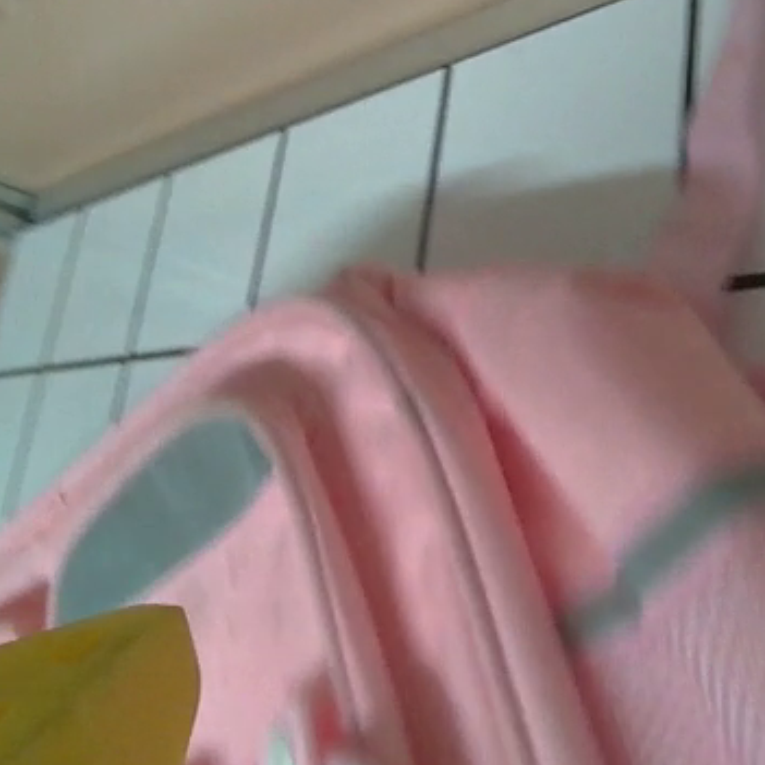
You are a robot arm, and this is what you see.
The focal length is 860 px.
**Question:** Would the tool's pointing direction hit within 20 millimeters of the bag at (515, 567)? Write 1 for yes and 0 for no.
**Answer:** 0

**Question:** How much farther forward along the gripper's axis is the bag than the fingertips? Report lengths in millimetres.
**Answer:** Approx. 67 millimeters.

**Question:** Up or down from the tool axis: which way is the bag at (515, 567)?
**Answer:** Down.

